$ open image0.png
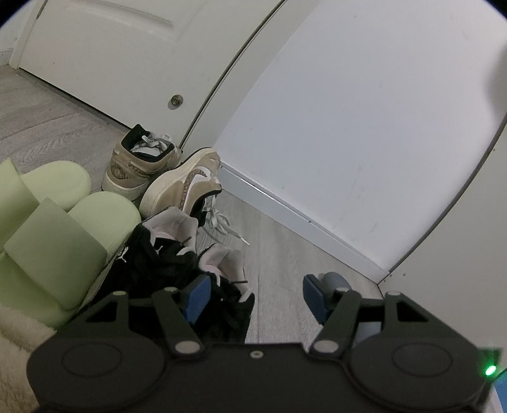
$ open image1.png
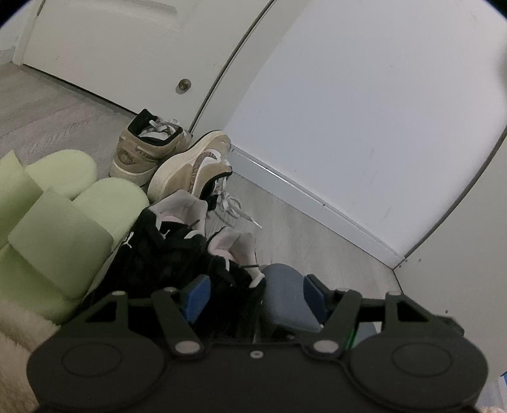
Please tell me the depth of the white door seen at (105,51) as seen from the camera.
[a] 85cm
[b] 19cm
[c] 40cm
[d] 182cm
[c] 40cm
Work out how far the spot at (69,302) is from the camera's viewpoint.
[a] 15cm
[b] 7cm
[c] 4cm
[a] 15cm
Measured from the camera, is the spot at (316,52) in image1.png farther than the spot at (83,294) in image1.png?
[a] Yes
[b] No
[a] Yes
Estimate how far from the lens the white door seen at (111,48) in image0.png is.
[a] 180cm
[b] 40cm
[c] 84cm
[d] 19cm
[b] 40cm
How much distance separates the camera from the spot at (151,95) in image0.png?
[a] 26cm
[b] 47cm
[b] 47cm
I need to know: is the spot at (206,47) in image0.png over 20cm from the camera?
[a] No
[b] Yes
[b] Yes
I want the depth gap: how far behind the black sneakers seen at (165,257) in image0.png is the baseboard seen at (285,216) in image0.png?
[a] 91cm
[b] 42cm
[b] 42cm
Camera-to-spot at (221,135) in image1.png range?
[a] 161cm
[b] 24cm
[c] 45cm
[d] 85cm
[c] 45cm
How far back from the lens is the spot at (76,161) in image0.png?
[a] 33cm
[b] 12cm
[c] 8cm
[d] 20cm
[a] 33cm
